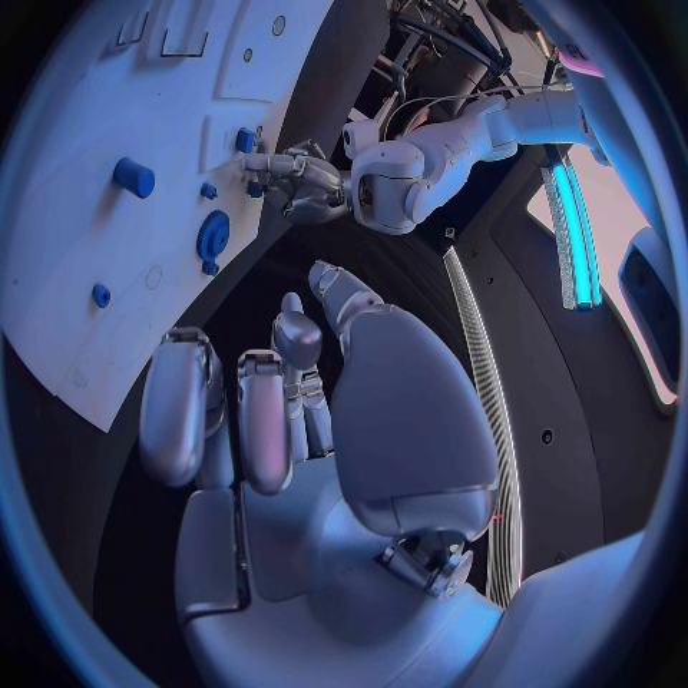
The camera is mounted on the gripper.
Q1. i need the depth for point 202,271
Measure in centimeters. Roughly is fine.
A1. It's roughly 25 centimeters from the lens.

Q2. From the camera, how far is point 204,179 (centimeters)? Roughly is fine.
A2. Estimated at 16 centimeters.

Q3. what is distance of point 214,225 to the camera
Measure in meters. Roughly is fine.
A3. I'd say 0.21 meters.

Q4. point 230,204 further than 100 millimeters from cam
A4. yes

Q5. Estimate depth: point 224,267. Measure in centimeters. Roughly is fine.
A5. 32 centimeters, roughly.

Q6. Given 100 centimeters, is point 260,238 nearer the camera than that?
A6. yes

